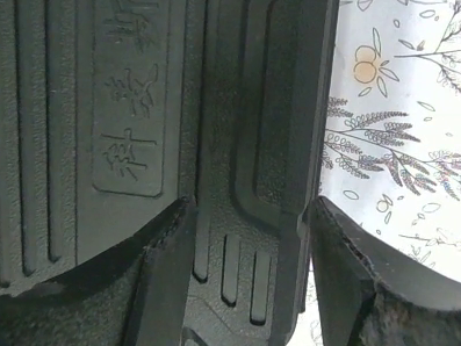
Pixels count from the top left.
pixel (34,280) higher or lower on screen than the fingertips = lower
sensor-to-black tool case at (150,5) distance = 15.9 cm
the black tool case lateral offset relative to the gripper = 3.6 cm to the left
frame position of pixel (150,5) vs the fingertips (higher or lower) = higher
